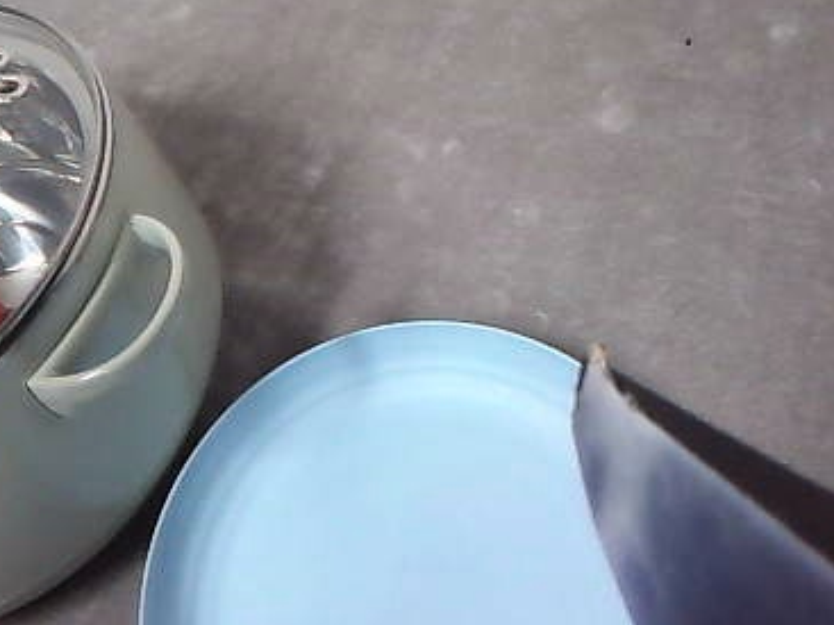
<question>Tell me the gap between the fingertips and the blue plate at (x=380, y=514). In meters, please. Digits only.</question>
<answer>0.283</answer>
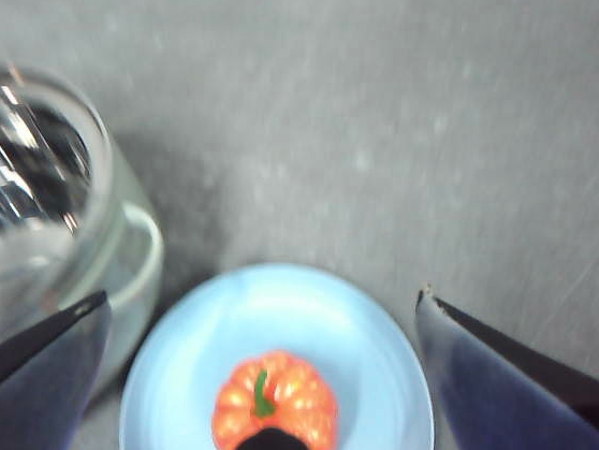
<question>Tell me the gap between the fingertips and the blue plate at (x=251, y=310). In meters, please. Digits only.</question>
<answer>0.244</answer>
